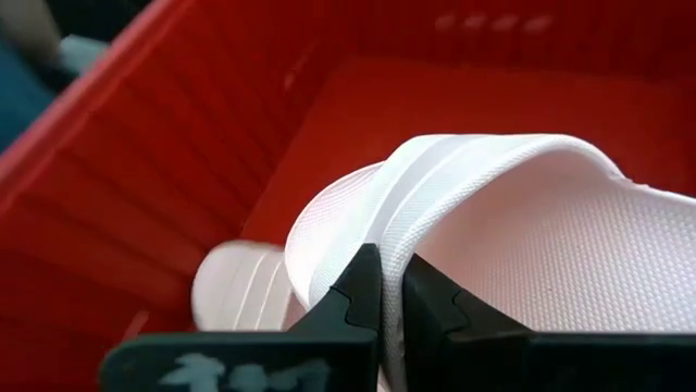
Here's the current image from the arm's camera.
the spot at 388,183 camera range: 11.9 cm
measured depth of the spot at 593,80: 37.6 cm
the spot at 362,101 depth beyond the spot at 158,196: 16.9 cm
